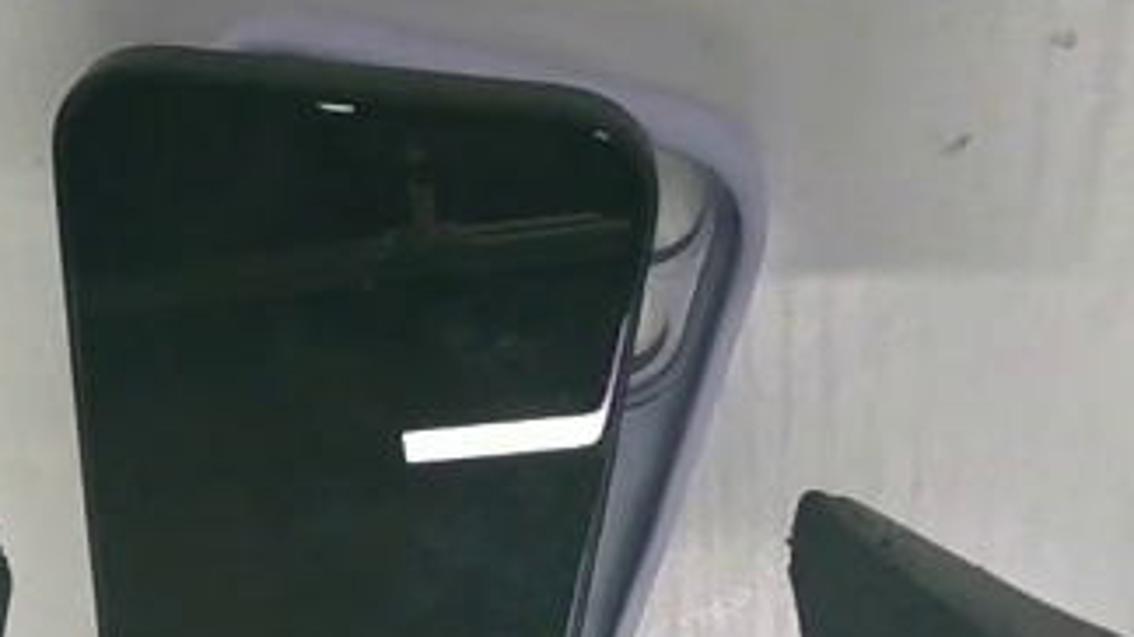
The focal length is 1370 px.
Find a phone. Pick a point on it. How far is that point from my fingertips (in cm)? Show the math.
Where the fingertips would meet: pixel (397, 526), depth ≈ 14.9 cm
Phone: pixel (355, 278), depth ≈ 17.0 cm
Ahead = object depth − fingertip depth = 17.0 − 14.9 = 2.1 cm
Right of the fingertips ≈ -0.5 cm
Down from the fingertips ≈ -2.8 cm
Total distance = √(ahead² + right² + down²) = √(2.1² + (-0.5)² + (-2.8)²) = 3.5 cm
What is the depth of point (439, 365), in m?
0.17
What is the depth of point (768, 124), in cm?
17.0
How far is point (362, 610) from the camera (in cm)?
20.0
